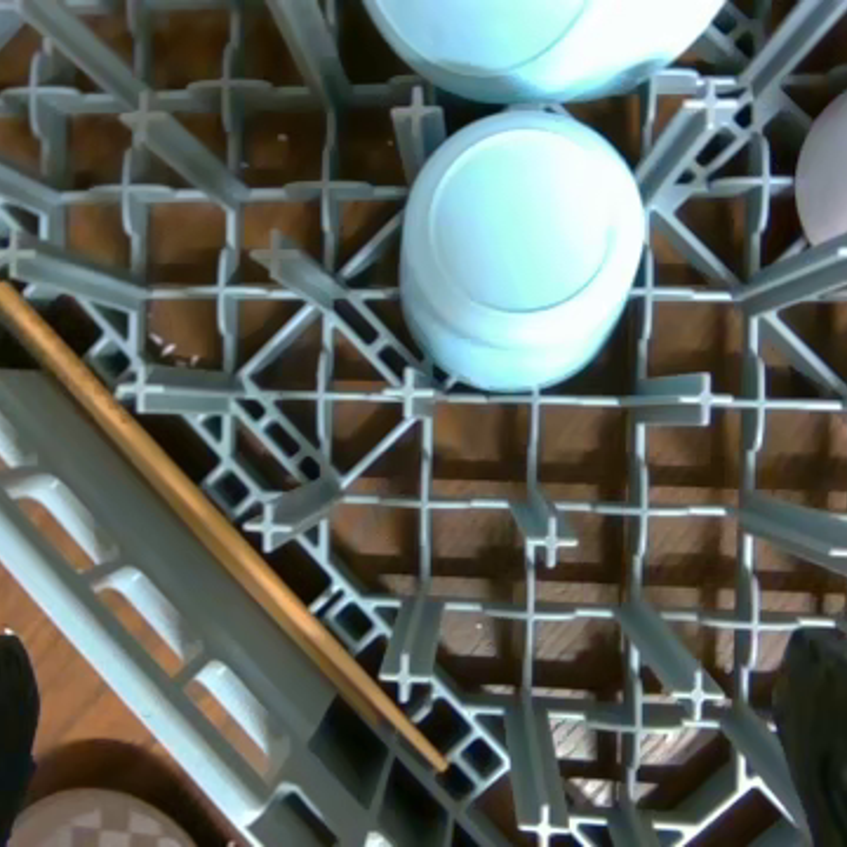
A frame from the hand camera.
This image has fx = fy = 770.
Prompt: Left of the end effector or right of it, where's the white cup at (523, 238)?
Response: right

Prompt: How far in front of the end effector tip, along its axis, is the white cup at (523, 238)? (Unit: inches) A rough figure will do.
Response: 4 inches

